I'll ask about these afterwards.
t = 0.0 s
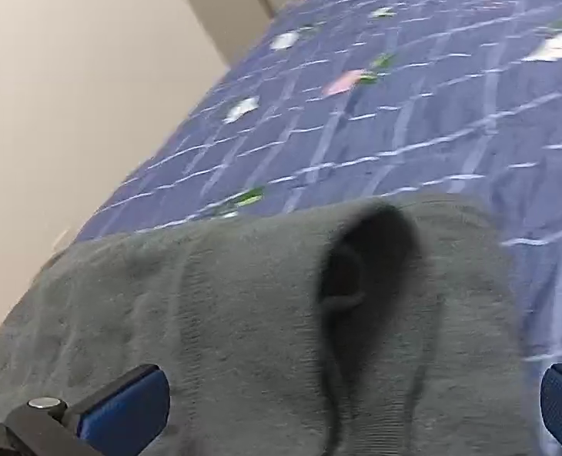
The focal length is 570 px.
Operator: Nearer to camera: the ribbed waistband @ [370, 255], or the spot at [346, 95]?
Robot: The ribbed waistband @ [370, 255], I think.
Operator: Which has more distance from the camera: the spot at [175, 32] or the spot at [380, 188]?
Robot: the spot at [175, 32]
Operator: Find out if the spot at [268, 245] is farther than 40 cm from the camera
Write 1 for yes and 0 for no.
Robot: 0
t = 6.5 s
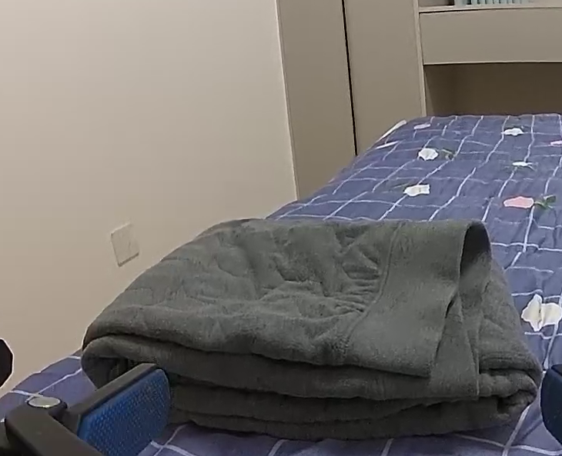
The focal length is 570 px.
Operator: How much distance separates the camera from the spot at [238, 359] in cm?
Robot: 32.5 cm from the camera.
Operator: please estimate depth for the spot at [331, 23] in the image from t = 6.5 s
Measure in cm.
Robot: Roughly 202.7 cm.
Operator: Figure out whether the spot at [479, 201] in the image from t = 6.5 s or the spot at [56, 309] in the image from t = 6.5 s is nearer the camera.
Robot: Pretty sure it's the spot at [479, 201] in the image from t = 6.5 s.
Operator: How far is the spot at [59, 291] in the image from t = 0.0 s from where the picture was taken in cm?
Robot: It's about 25.0 cm away.
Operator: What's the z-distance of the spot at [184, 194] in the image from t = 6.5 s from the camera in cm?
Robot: 172.6 cm from the camera.
